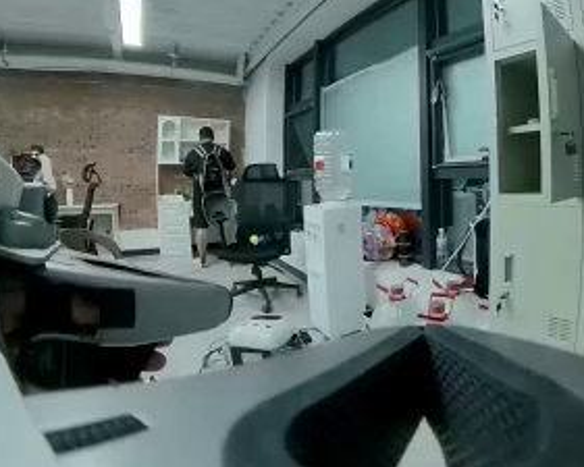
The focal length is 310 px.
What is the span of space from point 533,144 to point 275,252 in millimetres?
2137

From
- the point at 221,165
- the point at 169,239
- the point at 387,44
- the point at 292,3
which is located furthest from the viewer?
the point at 169,239

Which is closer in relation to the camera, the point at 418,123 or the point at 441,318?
the point at 441,318

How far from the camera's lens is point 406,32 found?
2.017 m

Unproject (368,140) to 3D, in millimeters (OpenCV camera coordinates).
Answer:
(632, -806, 2600)

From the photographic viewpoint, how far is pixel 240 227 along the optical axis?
3.042 meters

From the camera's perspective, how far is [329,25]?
9.301 feet

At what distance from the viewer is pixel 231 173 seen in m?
3.885

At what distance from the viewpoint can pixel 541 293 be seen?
68.2cm

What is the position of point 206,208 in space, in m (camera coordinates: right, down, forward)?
(-0.940, -0.258, 3.679)

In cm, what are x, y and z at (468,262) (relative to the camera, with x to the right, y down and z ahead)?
(83.0, 17.0, 136.7)

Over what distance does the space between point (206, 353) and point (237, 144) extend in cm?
341.2

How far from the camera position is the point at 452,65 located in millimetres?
1639

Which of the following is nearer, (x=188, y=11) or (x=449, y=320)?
(x=449, y=320)

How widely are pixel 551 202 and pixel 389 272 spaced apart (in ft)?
5.560

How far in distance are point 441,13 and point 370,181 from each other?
1.497 m

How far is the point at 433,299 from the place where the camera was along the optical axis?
4.007ft

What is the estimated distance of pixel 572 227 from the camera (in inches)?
22.48

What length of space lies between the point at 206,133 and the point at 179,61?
125.3 centimetres

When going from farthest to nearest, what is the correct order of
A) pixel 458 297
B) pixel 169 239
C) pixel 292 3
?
1. pixel 169 239
2. pixel 292 3
3. pixel 458 297

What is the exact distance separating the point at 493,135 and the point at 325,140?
1.289 m

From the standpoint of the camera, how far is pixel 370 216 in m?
2.784

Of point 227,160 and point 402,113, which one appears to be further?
point 227,160
